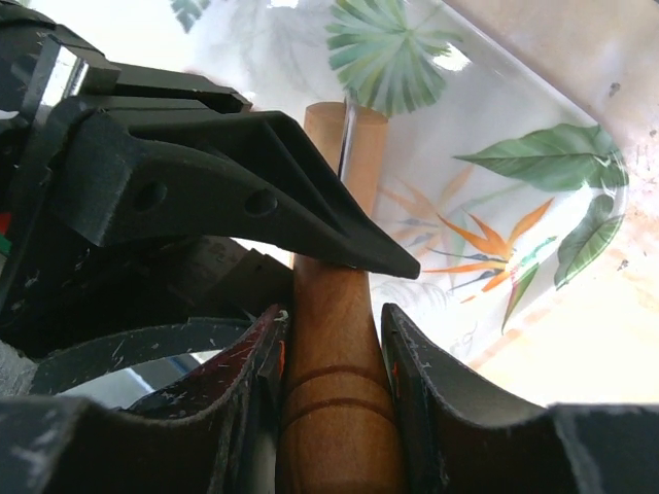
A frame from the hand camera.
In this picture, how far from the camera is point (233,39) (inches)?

10.3 inches

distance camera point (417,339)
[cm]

10.6 centimetres

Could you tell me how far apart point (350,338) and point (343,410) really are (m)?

0.026 metres

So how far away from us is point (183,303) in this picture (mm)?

141 millimetres

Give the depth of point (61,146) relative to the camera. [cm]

7.9 centimetres

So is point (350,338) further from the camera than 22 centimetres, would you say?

nope

